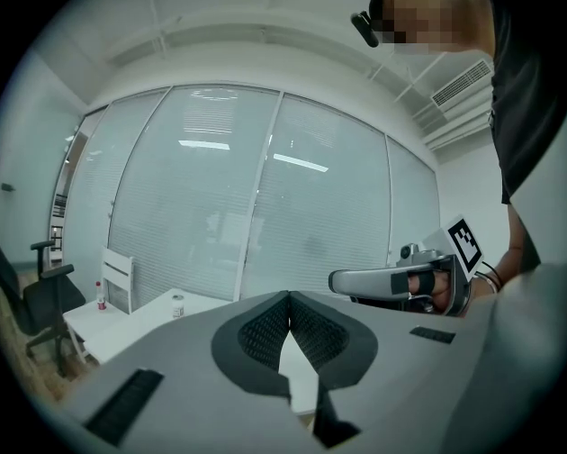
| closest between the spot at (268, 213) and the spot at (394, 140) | spot at (268, 213) |
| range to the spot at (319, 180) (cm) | 85.4 |
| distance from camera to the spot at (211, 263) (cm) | 71.3 |
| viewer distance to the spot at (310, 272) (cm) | 79.8 |
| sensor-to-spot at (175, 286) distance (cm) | 65.6 |
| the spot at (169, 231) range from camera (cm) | 67.5 |
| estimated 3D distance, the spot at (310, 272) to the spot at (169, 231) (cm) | 88.5 |
